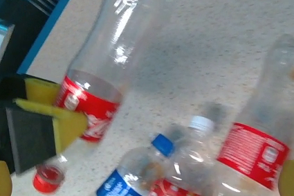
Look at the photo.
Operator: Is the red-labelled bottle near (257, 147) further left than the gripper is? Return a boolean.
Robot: false
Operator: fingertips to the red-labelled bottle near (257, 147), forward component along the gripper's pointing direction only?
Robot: ~134 mm
